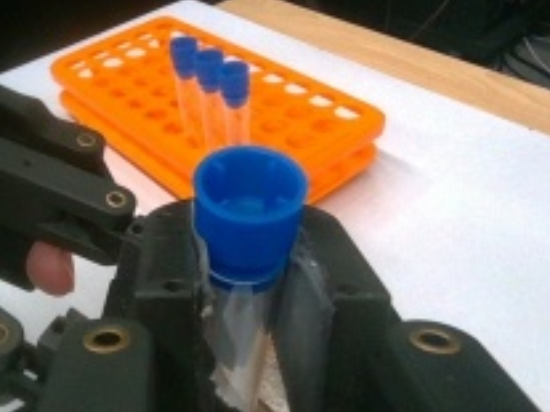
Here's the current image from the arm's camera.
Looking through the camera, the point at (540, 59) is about 73 inches away.
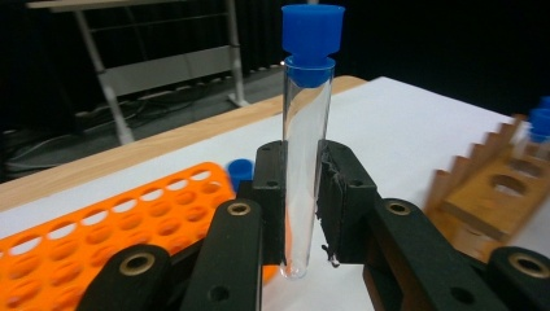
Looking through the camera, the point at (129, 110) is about 75 inches away.
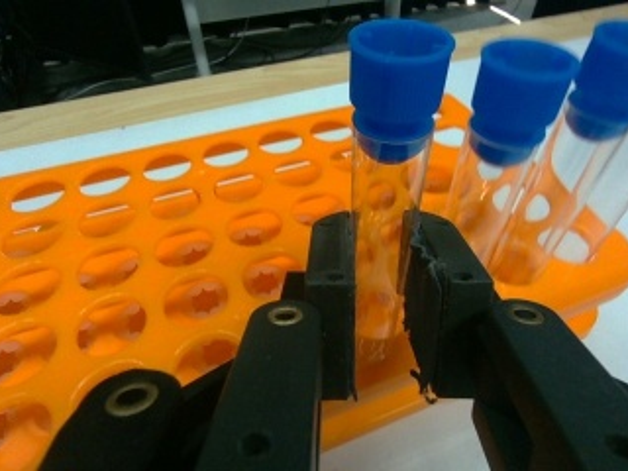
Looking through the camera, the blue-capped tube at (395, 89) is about 2 inches away.
